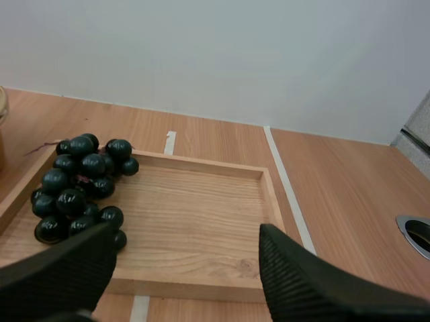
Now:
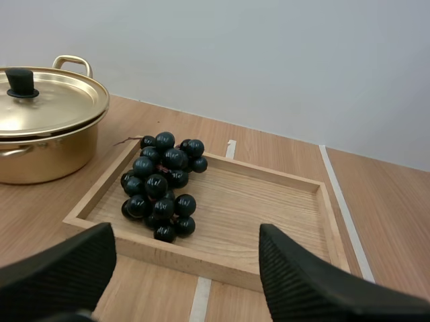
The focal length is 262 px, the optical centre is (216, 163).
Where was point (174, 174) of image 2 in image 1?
[96, 184]
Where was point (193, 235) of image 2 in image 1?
[127, 248]
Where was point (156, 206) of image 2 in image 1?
[73, 227]
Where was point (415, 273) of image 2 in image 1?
[356, 247]
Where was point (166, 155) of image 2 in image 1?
[84, 163]
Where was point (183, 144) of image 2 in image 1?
[108, 145]
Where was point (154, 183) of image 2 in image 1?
[68, 200]
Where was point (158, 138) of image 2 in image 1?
[71, 144]
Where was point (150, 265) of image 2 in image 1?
hidden
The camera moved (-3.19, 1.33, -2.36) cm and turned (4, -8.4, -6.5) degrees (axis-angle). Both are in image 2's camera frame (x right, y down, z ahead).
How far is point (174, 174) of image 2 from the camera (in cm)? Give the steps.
Match in image 1: (96, 184)
Lens distortion: small
Corrected for the turn = (96, 184) rotated by (-4, 8.4, 6.5) degrees = (137, 190)
Disparity in x = 137 - 174 = -37 px
Pixels from centre = 137 - 216 = -79 px
Depth = (focal length * move right - pixels from centre * move ahead) / disparity = (262 * (-3.19) - (-79) * (-2.36)) / (-37) = (-835.78 - 186.44) / (-37) = -1022.22 / (-37) = 27.6 cm
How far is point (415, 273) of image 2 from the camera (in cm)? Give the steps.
Match in image 1: (356, 247)
Lens distortion: small
Corrected for the turn = (356, 247) rotated by (-4, 8.4, 6.5) degrees = (402, 297)
Disparity in y = 297 - 273 = 24 px
Pixels from centre = 297 - 163 = 134 px
Depth = (focal length * move down - pixels from centre * move ahead) / disparity = (262 * 1.33 - 134 * (-2.36)) / 24 = (348.46 - (-316.24)) / 24 = 664.7 / 24 = 27.7 cm
